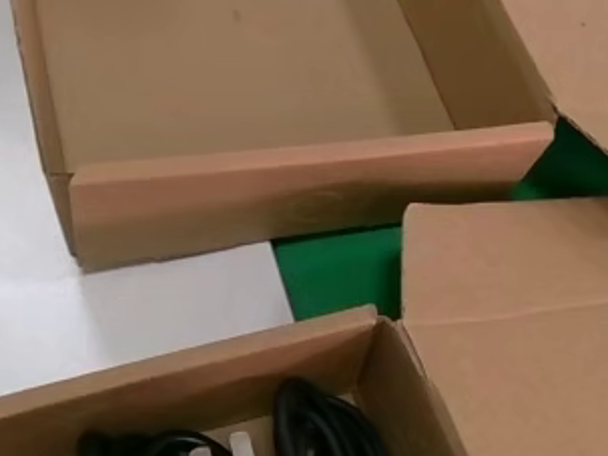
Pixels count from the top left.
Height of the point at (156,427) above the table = 22 millimeters
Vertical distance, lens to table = 269 millimeters
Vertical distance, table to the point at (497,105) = 24 millimeters
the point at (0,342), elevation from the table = 0 millimeters
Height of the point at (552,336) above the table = 37 millimeters
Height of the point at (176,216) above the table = 32 millimeters
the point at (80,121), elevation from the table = 0 millimeters
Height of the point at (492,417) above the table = 49 millimeters
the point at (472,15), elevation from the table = 35 millimeters
